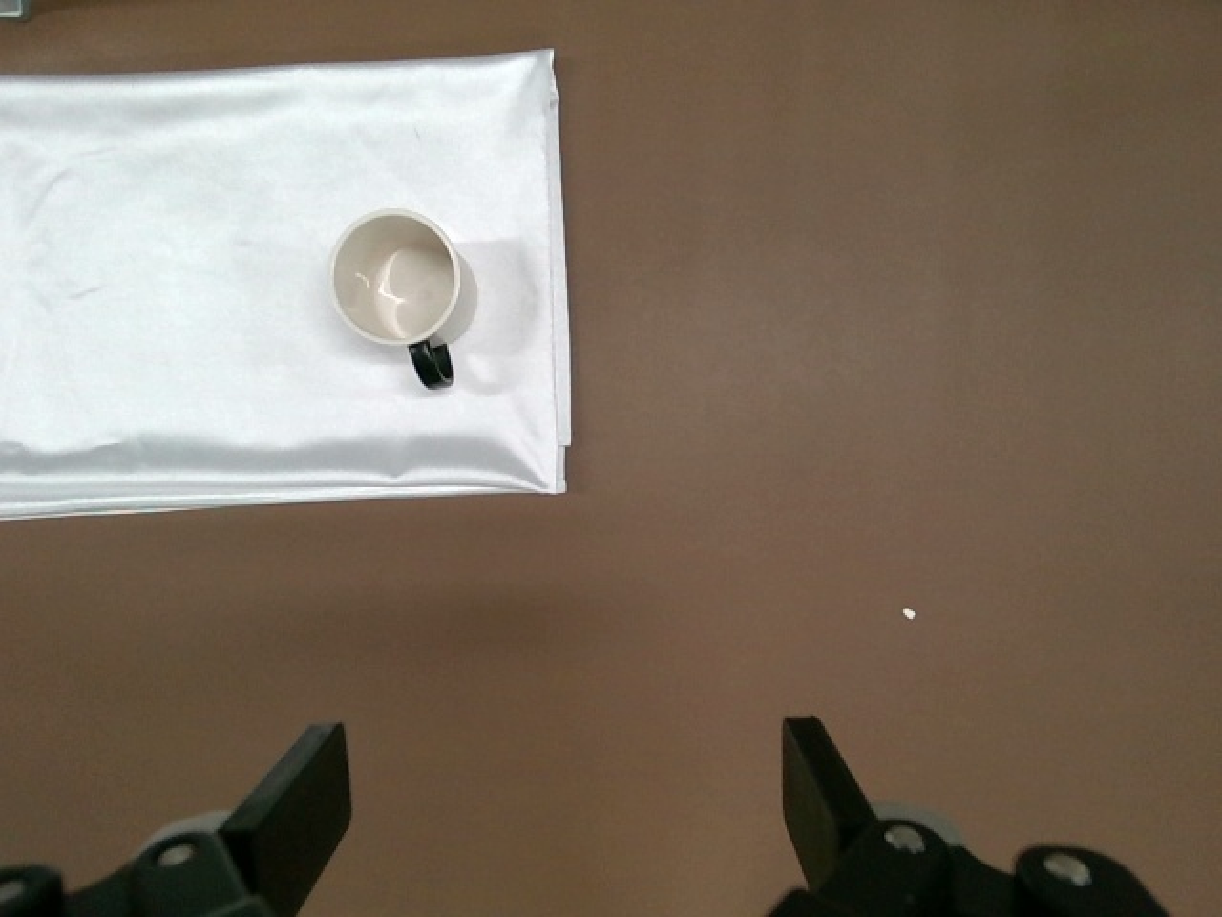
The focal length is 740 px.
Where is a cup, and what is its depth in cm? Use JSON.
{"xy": [396, 268], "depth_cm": 60.1}
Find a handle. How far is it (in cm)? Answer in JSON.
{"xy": [430, 358], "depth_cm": 56.9}
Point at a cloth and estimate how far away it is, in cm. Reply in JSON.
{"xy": [184, 371], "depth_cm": 60.5}
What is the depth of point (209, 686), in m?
0.62
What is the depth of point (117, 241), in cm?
60.3
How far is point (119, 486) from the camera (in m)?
0.61
